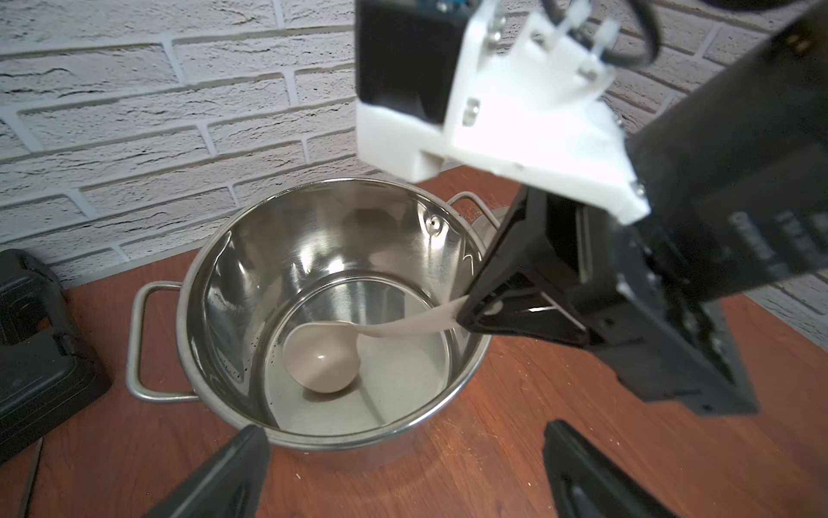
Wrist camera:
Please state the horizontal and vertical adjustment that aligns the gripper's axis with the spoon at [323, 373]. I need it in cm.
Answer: 9.6 to the left, 16.3 down
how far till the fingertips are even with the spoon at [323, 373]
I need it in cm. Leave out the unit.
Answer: 18.2
